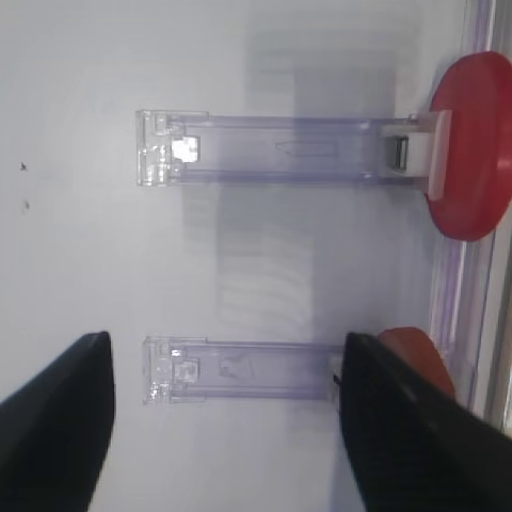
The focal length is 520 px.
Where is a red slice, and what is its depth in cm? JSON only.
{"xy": [477, 144], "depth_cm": 20.7}
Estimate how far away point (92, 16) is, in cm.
26.3
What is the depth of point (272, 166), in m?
0.279
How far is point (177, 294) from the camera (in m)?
0.294
